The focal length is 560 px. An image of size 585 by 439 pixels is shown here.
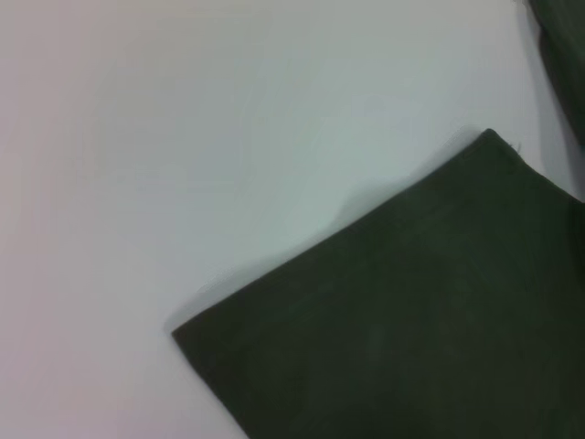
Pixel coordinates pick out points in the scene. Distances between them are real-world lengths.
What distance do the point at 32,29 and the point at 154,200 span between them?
0.323 ft

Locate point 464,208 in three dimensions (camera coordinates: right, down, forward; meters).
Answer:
(0.083, -0.006, 0.262)

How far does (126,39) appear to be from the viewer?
258mm

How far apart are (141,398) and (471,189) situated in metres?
0.174

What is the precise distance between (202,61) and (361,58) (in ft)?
0.265

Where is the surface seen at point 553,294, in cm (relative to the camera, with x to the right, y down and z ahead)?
(11.9, 3.2, 25.2)

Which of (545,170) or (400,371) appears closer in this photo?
(400,371)

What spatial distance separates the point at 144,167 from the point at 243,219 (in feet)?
0.152

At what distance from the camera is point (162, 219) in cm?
22.6

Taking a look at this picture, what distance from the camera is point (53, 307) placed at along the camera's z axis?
0.664ft

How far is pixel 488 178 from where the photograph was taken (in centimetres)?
27.2

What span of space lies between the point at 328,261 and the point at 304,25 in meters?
0.127

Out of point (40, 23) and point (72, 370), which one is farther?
point (40, 23)

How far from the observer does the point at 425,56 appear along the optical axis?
29.4cm

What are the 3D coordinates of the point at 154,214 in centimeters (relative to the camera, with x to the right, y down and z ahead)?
(-5.3, -0.3, 22.6)

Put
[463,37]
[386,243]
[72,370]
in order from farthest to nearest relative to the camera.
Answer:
[463,37], [386,243], [72,370]

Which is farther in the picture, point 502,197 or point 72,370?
point 502,197

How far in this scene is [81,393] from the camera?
7.60 inches

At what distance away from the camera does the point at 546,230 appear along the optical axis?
26.6 centimetres

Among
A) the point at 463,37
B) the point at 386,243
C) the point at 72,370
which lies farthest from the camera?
the point at 463,37

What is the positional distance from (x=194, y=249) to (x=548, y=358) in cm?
15.6

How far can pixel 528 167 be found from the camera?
278mm

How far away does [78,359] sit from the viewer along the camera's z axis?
0.647 ft
